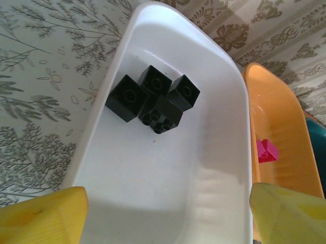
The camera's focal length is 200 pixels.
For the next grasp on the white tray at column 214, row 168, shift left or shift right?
right
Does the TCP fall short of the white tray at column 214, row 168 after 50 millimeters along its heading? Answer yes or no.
Yes
